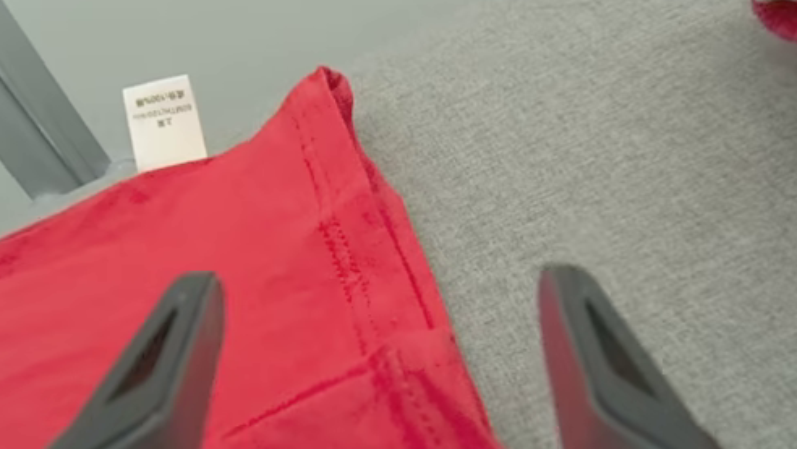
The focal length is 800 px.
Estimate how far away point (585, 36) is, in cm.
28.2
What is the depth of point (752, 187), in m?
0.195
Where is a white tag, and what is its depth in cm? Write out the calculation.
Position in the image: (167, 140)
Endpoints: (154, 81), (173, 165)
Apparent size = √((173 − 154)² + (165 − 81)²) = 86 px
True size ≈ 3.1 cm
Distance = focal length × true size / apparent size = 800 × 3.1 / 86 = 28.8 cm
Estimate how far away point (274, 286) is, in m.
0.223
